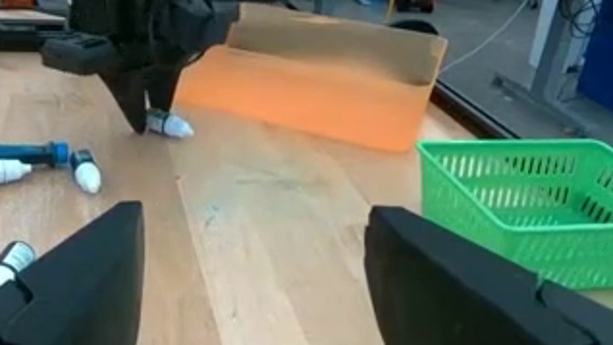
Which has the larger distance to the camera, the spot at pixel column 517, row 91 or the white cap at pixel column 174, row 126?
It would be the spot at pixel column 517, row 91.
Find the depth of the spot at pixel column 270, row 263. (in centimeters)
Maybe 40.6cm.
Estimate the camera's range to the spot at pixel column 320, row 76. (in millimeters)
The spot at pixel column 320, row 76 sits about 560mm away.
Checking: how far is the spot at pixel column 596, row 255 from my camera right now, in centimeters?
41.0cm, roughly.
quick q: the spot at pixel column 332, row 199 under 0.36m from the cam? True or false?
False
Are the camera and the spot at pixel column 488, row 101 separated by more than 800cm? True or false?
False
